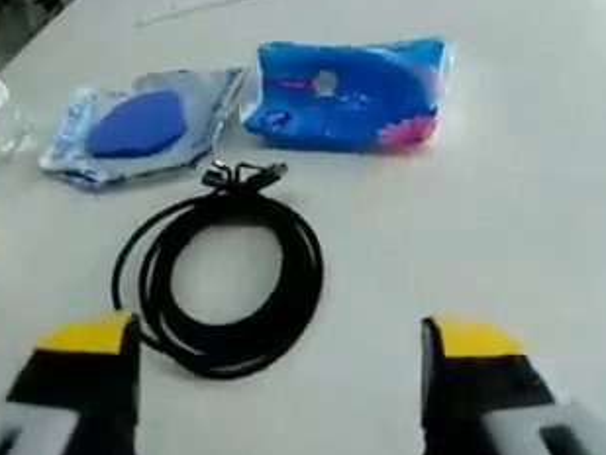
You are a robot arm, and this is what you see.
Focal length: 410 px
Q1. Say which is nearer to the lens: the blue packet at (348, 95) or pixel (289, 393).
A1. Pixel (289, 393), it seems.

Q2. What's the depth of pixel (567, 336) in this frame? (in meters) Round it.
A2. About 0.15 meters.

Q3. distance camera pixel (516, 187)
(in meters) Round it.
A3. Pixel (516, 187) sits about 0.20 meters away.

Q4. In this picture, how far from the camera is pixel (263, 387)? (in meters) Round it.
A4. It's roughly 0.18 meters from the lens.

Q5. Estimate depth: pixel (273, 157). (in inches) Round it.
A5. I'd estimate 11 inches.

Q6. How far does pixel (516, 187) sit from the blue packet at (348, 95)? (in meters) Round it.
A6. It comes to 0.13 meters.

